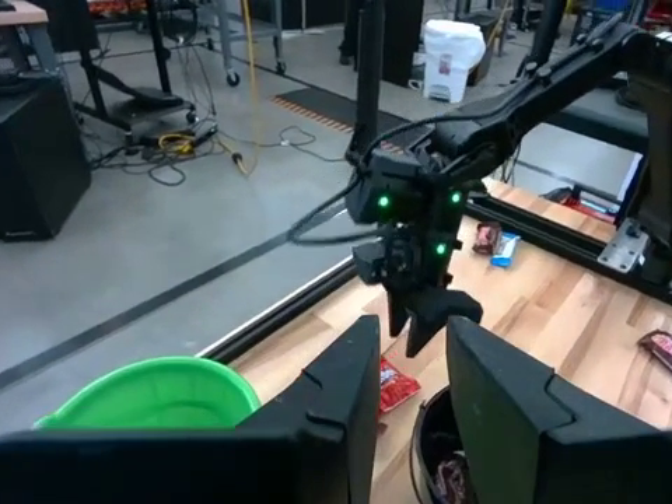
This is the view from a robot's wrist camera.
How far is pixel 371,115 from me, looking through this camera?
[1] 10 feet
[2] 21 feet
1
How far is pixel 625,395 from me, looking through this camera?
2 feet
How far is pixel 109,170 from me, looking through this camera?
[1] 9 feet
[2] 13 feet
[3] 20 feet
1
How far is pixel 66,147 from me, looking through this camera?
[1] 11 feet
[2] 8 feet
2
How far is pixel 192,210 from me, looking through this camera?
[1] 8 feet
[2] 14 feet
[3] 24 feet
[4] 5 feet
1
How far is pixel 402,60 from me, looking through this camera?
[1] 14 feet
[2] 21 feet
1
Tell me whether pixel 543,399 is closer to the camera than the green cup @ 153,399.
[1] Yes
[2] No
1
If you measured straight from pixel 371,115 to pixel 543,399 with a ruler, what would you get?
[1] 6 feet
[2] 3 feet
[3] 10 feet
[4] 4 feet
3
